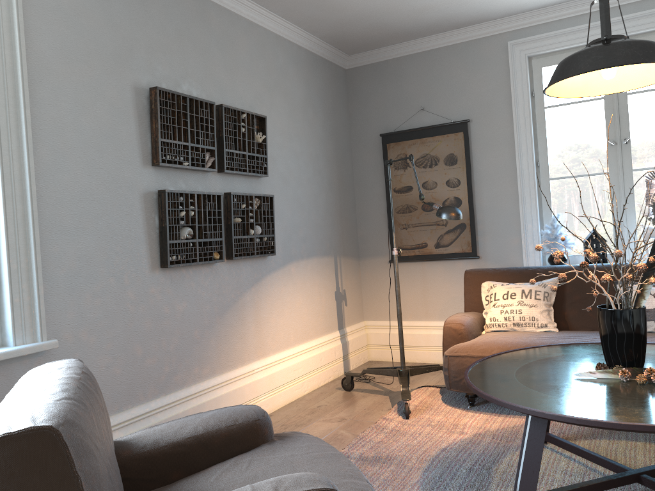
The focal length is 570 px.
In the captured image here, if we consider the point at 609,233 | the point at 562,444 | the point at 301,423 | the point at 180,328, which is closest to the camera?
the point at 562,444

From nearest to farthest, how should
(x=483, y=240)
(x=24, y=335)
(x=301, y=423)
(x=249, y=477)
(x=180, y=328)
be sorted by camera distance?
(x=249, y=477)
(x=24, y=335)
(x=180, y=328)
(x=301, y=423)
(x=483, y=240)

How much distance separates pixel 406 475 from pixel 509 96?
3122mm

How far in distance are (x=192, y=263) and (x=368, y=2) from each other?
220 centimetres

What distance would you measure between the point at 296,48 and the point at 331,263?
173 cm

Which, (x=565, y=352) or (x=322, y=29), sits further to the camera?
(x=322, y=29)

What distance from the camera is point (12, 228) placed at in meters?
2.30

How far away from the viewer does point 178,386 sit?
3080mm

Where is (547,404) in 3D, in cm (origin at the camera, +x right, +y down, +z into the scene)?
(76, 57, 197)

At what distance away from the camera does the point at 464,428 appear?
3141 mm

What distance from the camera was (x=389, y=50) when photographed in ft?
16.1

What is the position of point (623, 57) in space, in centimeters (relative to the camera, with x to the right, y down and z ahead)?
(108, -67, 206)

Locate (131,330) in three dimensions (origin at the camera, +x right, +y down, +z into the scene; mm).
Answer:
(-976, 444, 2824)

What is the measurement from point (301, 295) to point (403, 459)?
69.0 inches

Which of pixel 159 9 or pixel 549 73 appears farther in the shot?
pixel 549 73

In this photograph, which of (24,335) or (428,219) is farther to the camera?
(428,219)

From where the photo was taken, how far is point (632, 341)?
7.30 ft

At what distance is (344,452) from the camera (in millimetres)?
2824

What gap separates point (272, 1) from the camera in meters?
3.81

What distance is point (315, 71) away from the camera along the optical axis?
183 inches

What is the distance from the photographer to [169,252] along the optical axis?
3.00 metres

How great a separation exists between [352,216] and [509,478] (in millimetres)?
2972

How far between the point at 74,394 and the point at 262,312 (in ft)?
7.95
